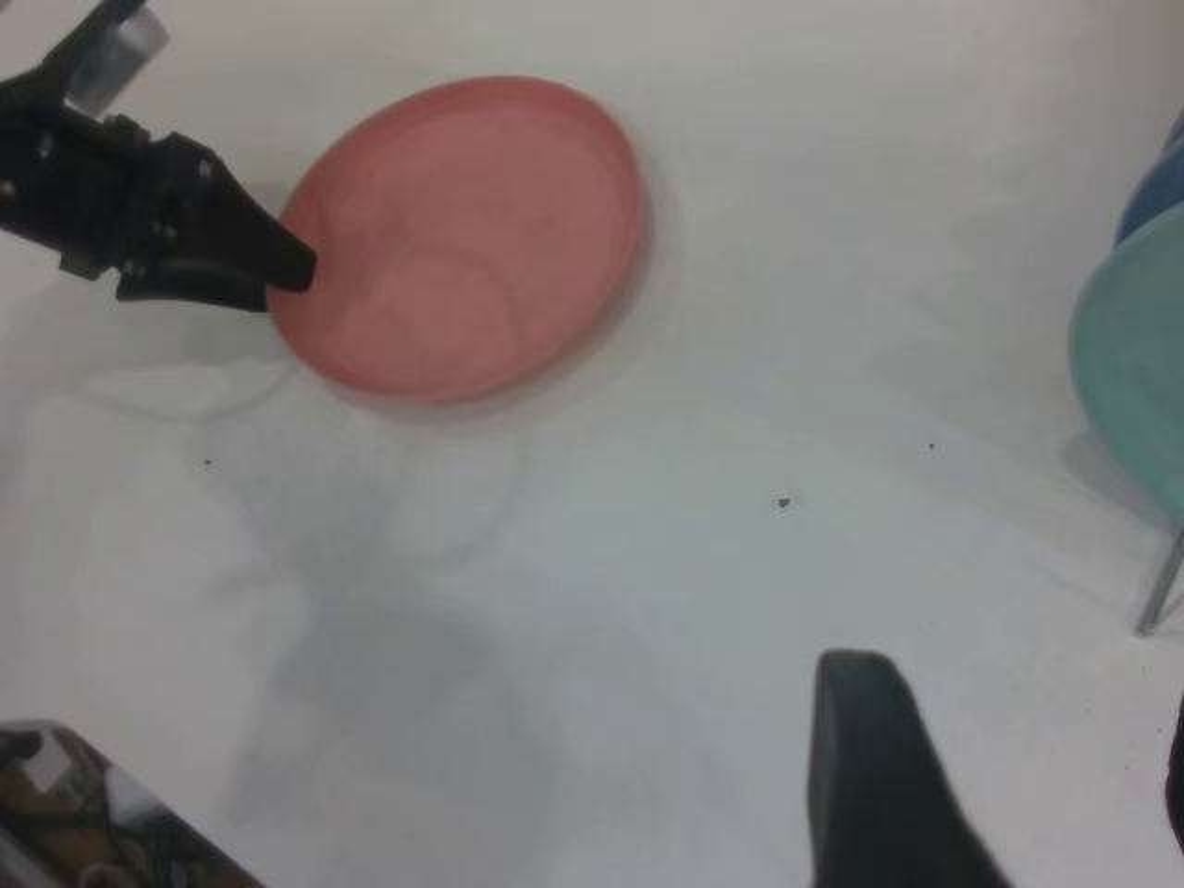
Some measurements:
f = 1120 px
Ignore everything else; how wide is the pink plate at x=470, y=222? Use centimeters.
20.8
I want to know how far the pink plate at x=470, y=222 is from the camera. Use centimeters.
60.9
